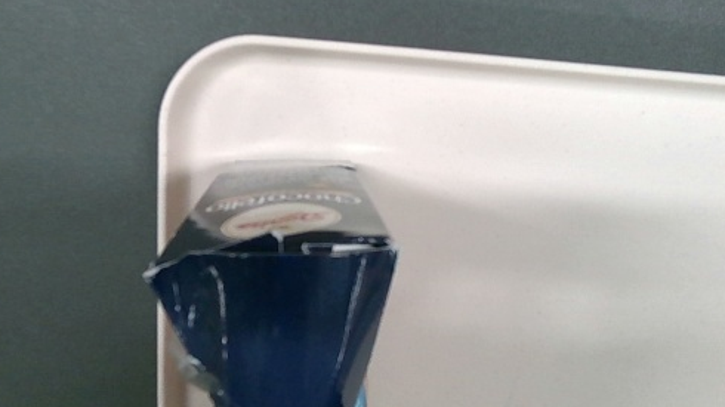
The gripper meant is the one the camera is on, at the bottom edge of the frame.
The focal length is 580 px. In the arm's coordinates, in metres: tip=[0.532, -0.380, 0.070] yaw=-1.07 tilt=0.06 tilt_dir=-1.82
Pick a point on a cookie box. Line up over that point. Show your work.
Cookie box: at (281, 342)
Where the gripper would land: (297, 322)
Error right in the image ≈ 0.001 m
Error up in the image ≈ 0.043 m (as if seen from straight overhead; perspective puts the point's pixel below the landing spot)
Image right, in the arm's axes = (cos(yaw), sin(yaw)) = (cos(-1.07), sin(-1.07)) = (0.480, -0.877)
Image up, in the arm's axes = (-sin(yaw), cos(yaw)) = (0.877, 0.480)
Move = error right · image right + error up · image up = 0.001 · (0.480, -0.877) + 0.043 · (0.877, 0.480) = (0.038, 0.020) m
New position = tip + move = (0.532, -0.380) + (0.038, 0.020) = (0.570, -0.360) m
Length of the move = √(0.038² + 0.020²) = 0.043 m
Lined up already (within 0.02 m)? 0.043 ≥ 0.02, so no
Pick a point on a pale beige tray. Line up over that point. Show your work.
Pale beige tray: at (570, 298)
Where the gripper would land: (297, 322)
Error right in the image ≈ 0.104 m
Error up in the image ≈ 0.007 m
Image right, in the arm's axes = (cos(yaw), sin(yaw)) = (cos(-1.07), sin(-1.07)) = (0.480, -0.877)
Image up, in the arm's axes = (-sin(yaw), cos(yaw)) = (0.877, 0.480)
Move = error right · image right + error up · image up = 0.104 · (0.480, -0.877) + 0.007 · (0.877, 0.480) = (0.056, -0.088) m
New position = tip + move = (0.532, -0.380) + (0.056, -0.088) = (0.588, -0.468) m
Length of the move = √(0.056² + (-0.088)²) = 0.104 m
Lined up already (within 0.02 m)? 0.104 ≥ 0.02, so no
